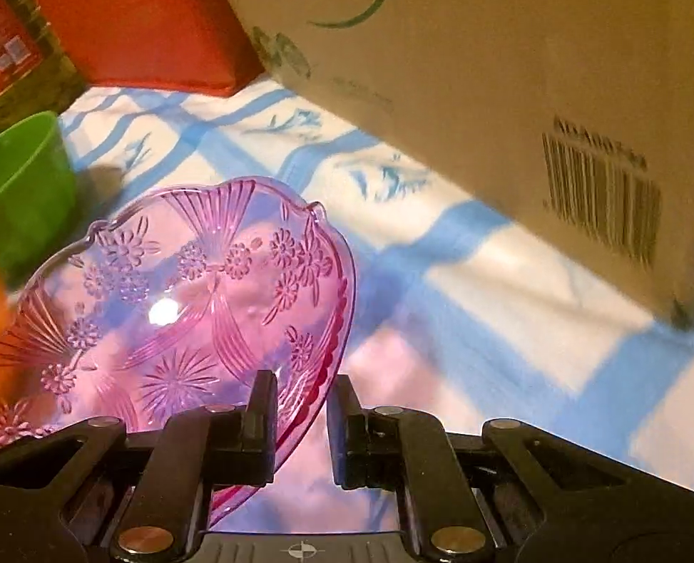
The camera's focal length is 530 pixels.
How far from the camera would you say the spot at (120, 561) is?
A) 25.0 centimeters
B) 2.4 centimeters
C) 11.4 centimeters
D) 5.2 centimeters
D)
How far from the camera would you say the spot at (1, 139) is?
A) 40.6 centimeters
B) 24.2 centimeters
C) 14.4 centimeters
A)
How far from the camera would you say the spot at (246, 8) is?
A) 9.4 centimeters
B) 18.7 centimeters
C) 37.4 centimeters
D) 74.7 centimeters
C)
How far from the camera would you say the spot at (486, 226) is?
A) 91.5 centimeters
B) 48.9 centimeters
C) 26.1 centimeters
C)
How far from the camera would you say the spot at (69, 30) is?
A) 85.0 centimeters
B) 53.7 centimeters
B)
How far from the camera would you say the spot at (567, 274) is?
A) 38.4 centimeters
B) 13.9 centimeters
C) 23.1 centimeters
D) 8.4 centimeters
C)
